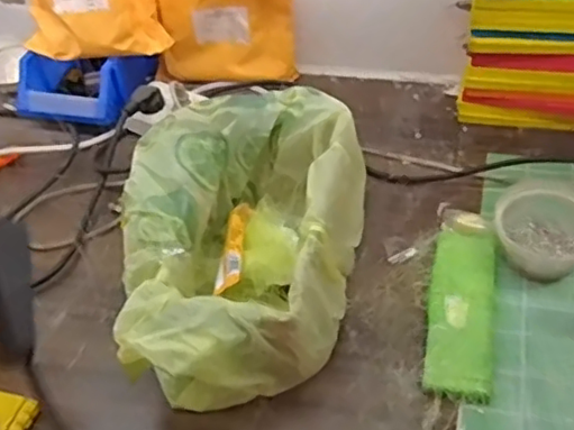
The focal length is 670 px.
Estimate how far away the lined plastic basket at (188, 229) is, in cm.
61.3
